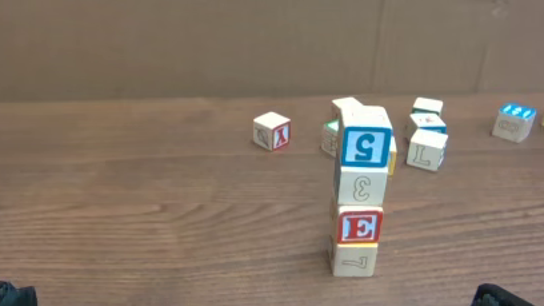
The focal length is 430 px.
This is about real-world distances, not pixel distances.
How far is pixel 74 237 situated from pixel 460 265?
312 millimetres

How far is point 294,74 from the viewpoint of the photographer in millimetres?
620

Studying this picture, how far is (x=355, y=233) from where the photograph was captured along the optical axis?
12.05 inches

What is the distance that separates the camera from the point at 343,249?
12.34 inches

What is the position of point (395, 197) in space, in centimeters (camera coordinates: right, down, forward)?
(11.4, 4.1, 41.3)

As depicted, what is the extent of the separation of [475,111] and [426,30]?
12.4 cm

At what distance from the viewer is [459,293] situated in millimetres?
315

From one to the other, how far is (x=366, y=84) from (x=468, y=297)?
0.37m

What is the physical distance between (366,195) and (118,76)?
45.4 centimetres

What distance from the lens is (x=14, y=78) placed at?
2.026 feet

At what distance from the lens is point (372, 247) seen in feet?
1.03

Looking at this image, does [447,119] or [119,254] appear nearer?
[119,254]

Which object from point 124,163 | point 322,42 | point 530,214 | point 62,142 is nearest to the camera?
point 530,214

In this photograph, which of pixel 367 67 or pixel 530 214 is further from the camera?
pixel 367 67

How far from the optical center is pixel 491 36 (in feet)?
1.96

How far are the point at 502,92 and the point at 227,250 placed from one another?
0.48 m

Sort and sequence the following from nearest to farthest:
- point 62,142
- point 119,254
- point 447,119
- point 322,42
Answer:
point 119,254 < point 62,142 < point 447,119 < point 322,42

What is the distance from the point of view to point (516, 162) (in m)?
0.47

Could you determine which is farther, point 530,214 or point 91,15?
point 91,15

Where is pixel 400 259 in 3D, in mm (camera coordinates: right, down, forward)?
(98, 82, 342)

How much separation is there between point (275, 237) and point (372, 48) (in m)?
0.35

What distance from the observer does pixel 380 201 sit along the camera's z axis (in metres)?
0.30

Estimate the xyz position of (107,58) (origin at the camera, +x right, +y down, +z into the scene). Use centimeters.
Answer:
(-23.6, -13.6, 60.3)
